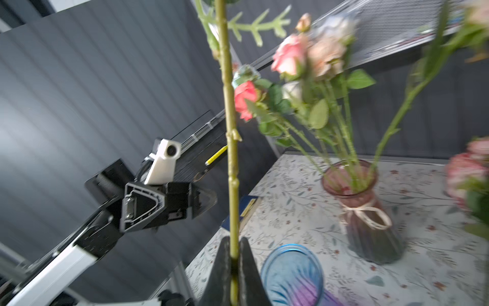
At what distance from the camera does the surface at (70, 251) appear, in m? 0.319
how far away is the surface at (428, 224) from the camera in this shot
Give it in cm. 38.8
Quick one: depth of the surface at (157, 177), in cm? 31.4
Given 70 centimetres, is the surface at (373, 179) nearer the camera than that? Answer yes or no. yes
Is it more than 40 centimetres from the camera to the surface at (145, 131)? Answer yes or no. yes
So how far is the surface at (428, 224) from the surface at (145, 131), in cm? 87.4
